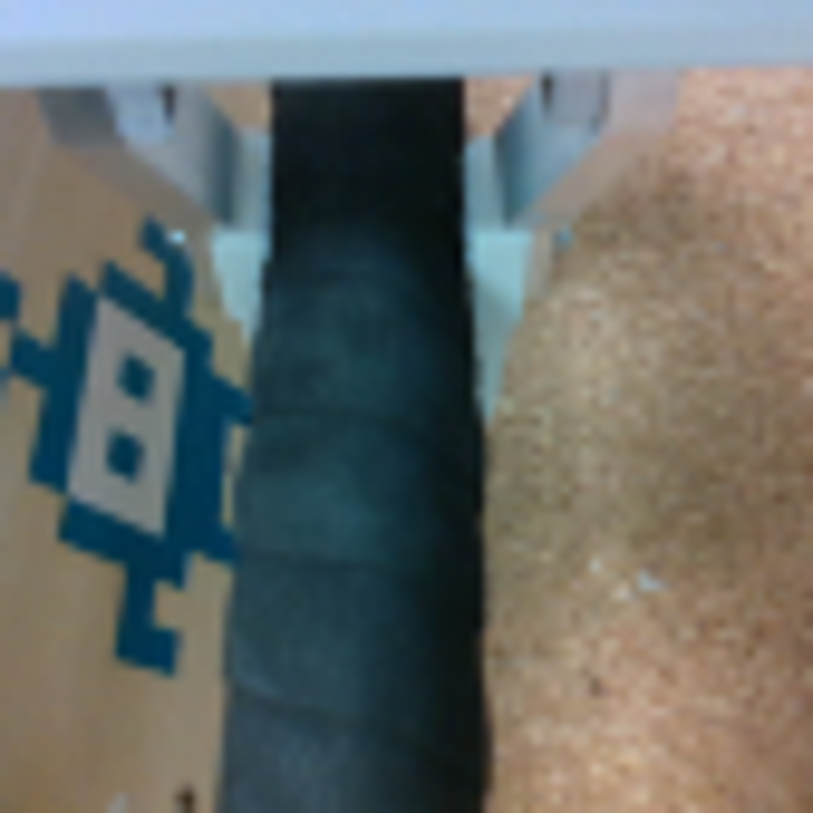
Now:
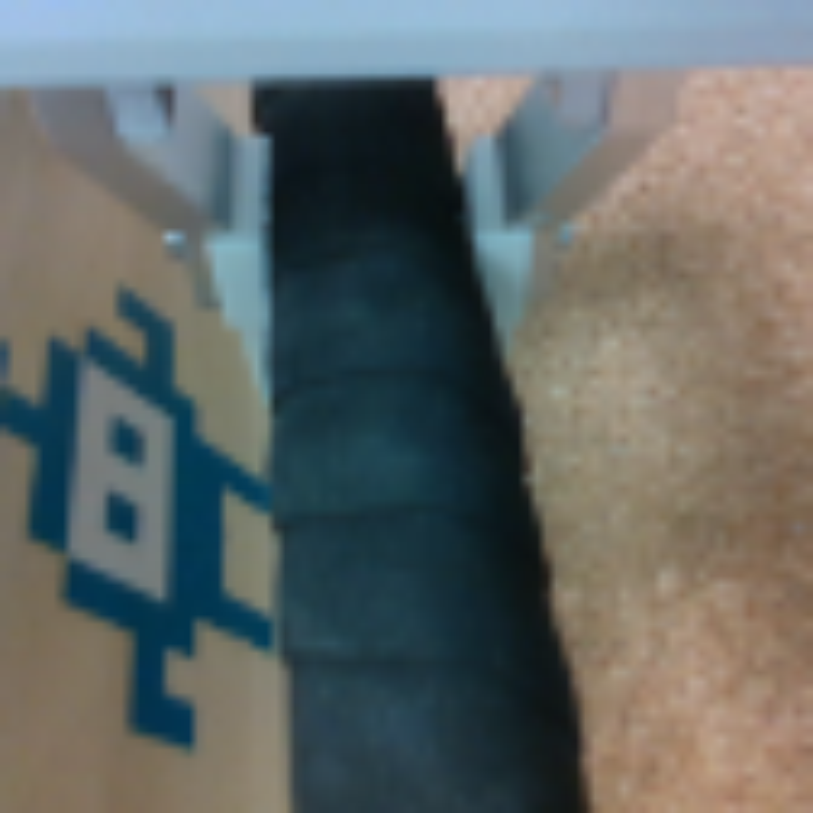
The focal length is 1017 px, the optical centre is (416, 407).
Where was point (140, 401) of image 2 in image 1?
moved
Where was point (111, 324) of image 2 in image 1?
moved
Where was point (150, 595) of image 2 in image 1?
moved
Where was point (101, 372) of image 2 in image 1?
moved
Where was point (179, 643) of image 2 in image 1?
moved
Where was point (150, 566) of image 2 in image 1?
moved
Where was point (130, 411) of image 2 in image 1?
moved
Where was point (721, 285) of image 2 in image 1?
out of view
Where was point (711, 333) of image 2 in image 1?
out of view
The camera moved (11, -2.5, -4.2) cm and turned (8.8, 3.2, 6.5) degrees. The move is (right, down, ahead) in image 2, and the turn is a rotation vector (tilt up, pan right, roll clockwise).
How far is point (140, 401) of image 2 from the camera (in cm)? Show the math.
Same point in image 1: it moved, so can't triangulate
Depth ≈ 15.8 cm
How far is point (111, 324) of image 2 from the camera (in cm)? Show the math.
Same point in image 1: it moved, so can't triangulate
Depth ≈ 15.6 cm
